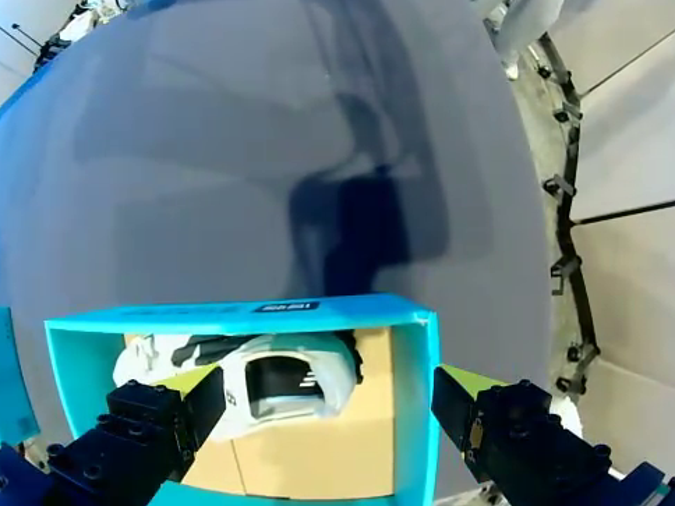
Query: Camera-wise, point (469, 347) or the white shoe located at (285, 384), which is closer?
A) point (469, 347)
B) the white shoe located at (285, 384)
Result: B)
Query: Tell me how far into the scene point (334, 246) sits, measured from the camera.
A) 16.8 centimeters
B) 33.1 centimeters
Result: B)
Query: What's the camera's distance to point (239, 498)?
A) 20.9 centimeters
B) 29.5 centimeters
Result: B)
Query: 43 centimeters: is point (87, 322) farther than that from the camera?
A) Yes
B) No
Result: B)
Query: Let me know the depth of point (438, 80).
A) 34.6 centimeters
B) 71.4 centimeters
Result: A)
